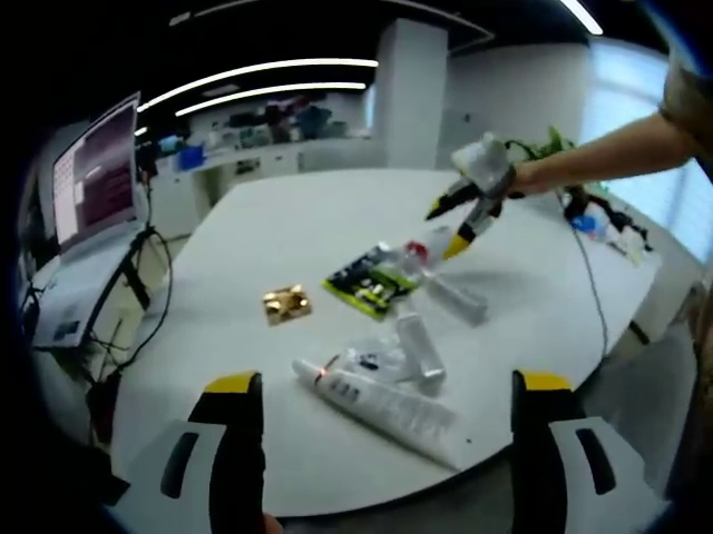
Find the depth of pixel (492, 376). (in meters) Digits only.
0.233
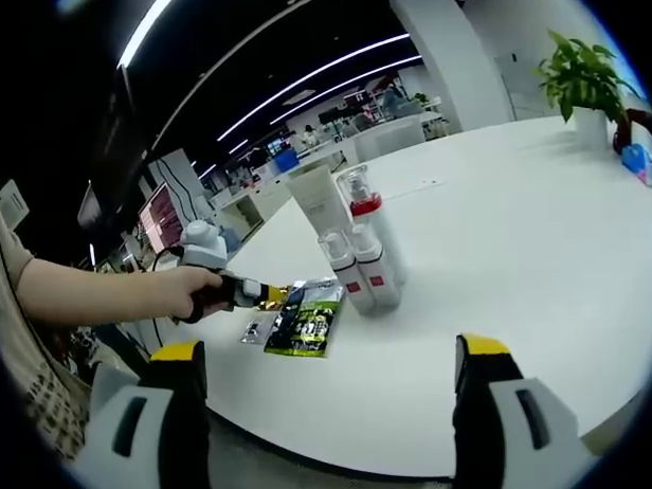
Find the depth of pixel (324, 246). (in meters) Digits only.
0.249
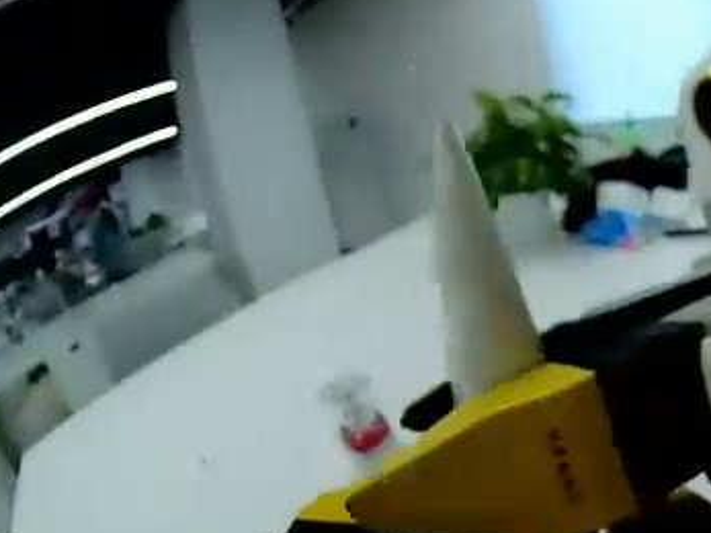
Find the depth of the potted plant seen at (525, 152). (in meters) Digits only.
0.883
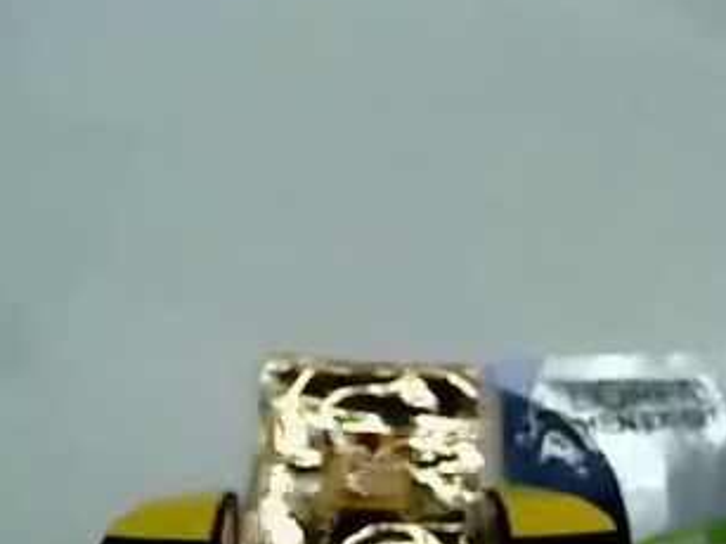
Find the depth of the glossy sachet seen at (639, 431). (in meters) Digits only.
0.141
